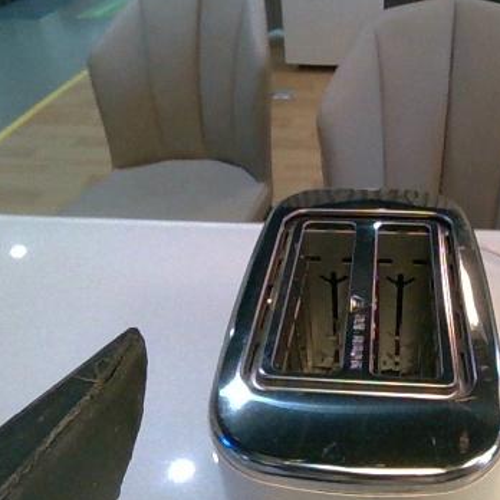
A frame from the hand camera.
Operator: Would moving the gripper 100 mm in its pointing direction leave it still before the toaster seen at (x=359, y=362)? (Y/N)
Robot: Y
Operator: Which vertical way does the arm shift, in its camera's picture, to aim straight at the toaster seen at (x=359, y=362)?
Robot: down
